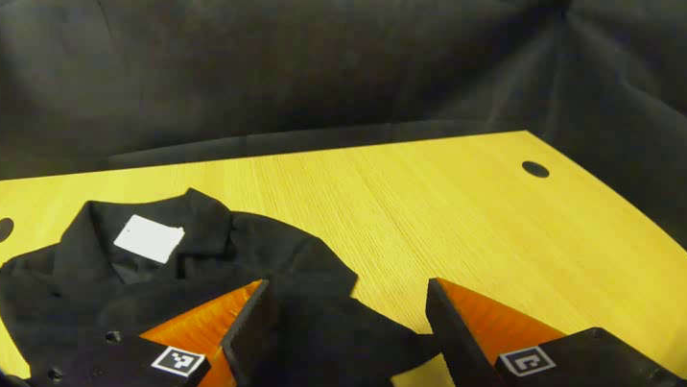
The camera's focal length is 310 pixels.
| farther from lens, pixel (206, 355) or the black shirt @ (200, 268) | The black shirt @ (200, 268) |
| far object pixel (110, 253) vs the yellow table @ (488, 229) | The yellow table @ (488, 229) |
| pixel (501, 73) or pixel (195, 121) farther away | Pixel (501, 73) |
